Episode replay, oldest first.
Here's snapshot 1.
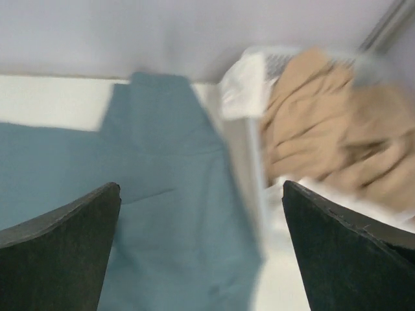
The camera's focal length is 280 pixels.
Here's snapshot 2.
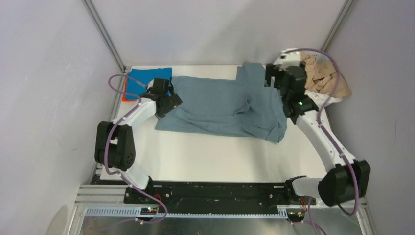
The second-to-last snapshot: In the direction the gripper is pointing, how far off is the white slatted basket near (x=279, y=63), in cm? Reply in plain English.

Looking down the gripper's axis, the fingertips are behind the white slatted basket near (x=279, y=63) by 36.8 cm.

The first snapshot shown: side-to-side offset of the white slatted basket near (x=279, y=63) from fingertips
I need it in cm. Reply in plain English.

The horizontal offset in the image from the tool tip to the white slatted basket near (x=279, y=63) is 14.1 cm right.

